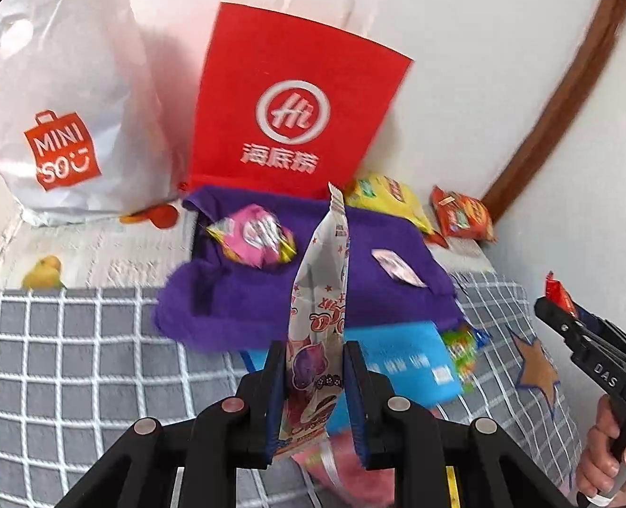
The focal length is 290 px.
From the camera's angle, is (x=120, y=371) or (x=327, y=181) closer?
(x=120, y=371)

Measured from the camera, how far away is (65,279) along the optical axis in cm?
22.9

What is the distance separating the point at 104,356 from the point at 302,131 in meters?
0.325

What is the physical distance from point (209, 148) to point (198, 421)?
329mm

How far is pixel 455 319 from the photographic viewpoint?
33.0 centimetres

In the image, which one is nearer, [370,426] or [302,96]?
[370,426]

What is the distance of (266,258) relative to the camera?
11.29 inches

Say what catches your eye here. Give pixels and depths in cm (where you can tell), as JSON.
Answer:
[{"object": "grey checked bedspread", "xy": [59, 372]}, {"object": "white plastic bag", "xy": [64, 127]}, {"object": "purple cloth", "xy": [271, 292], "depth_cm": 31.3}, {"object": "blue tissue box", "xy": [408, 363], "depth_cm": 23.3}, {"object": "red paper bag", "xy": [290, 113], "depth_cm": 31.6}, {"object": "pink wrapped candy", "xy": [252, 235], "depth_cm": 27.7}]

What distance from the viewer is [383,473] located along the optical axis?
170mm

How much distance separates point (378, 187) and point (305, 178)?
0.508ft

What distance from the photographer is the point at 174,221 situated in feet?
1.130

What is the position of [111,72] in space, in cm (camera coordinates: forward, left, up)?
(18.1, 18.5, 17.3)

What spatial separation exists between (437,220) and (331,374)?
57.6cm

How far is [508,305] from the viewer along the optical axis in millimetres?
463

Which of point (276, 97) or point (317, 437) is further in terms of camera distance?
point (276, 97)

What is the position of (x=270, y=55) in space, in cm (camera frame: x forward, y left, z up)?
(25.5, 4.5, 21.3)

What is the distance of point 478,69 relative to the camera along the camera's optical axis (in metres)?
0.390

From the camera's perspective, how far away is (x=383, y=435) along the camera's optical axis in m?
0.065
